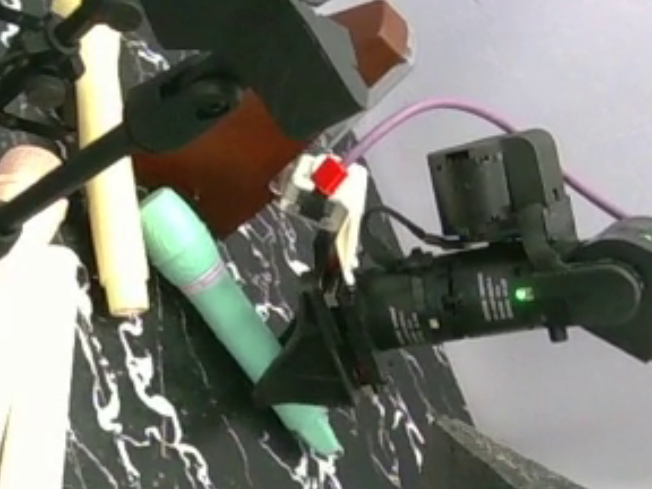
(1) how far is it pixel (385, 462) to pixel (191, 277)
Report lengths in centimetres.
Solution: 26.5 centimetres
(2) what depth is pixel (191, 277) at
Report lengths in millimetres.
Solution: 602 millimetres
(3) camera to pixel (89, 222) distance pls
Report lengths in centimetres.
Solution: 58.4 centimetres
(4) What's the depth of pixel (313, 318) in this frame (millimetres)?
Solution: 572 millimetres
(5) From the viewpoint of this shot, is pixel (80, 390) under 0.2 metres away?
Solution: no
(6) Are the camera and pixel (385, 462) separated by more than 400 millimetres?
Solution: yes
